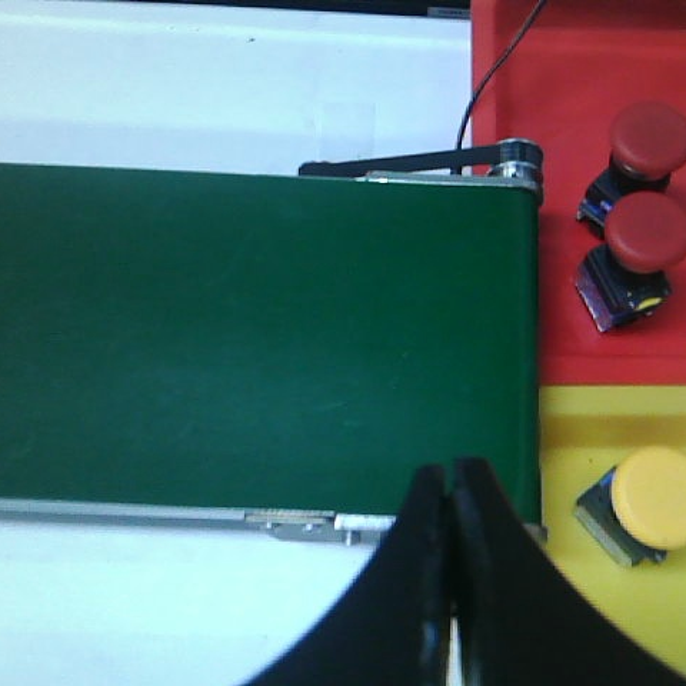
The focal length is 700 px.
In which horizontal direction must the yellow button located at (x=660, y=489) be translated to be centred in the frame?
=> Left
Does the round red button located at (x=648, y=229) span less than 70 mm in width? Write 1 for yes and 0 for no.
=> 1
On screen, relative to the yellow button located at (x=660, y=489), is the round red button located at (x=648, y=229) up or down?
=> Up
